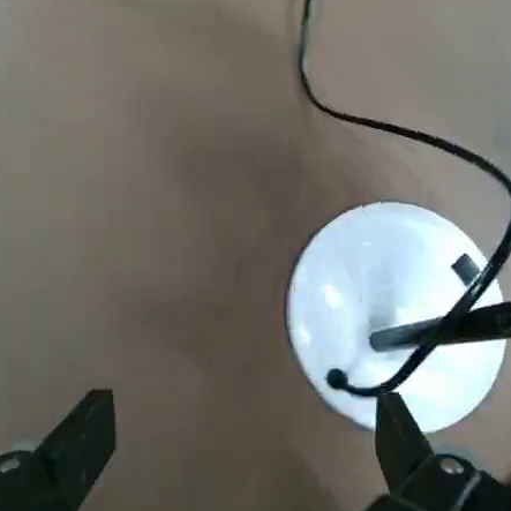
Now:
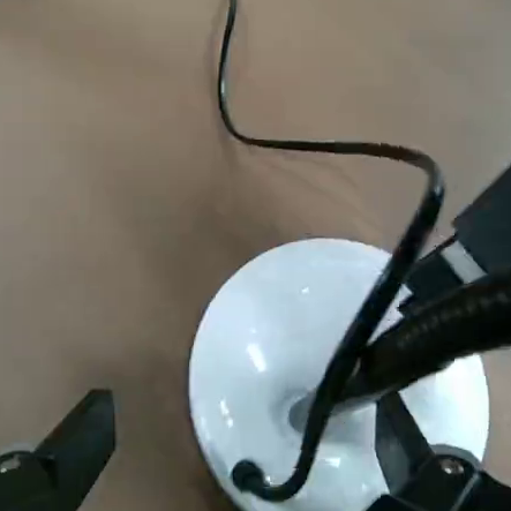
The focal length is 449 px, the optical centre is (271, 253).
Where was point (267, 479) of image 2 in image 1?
[350, 380]
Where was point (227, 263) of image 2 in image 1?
[315, 219]
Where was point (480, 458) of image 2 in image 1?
[497, 370]
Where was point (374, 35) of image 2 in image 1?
[436, 2]
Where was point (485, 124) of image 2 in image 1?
out of view
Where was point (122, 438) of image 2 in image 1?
[247, 350]
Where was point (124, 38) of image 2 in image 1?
[215, 4]
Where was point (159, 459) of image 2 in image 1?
[274, 364]
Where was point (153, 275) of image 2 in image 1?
[259, 227]
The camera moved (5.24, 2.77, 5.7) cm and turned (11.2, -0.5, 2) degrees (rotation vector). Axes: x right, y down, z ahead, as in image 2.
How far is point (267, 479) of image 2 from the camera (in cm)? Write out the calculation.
Same point in image 1: (350, 380)
Lens distortion: small
Without the rotation = (350, 380) rotated by (-11.2, 0.5, -2) degrees = (367, 479)
Parallax in x = 367 − 267 = 100 px
Pixels from centre = 367 − 271 = 96 px
Depth = (focal length × move right − pixels from centre × move ahead) ÷ parallax = (449 × 5.24 − 96 × 5.7) ÷ 100 = (2352.76 − 547.2) ÷ 100 = 1805.56 ÷ 100 = 18.1 cm
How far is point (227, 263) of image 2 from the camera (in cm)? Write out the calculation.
Same point in image 1: (315, 219)
Lens distortion: small
Without the rotation = (315, 219) rotated by (-11.2, 0.5, -2) degrees = (319, 305)
Parallax in x = 319 − 227 = 92 px
Pixels from centre = 319 − 271 = 48 px
Depth = (focal length × move right − pixels from centre × move ahead) ÷ parallax = (449 × 5.24 − 48 × 5.7) ÷ 92 = (2352.76 − 273.6) ÷ 92 = 2079.16 ÷ 92 = 22.6 cm
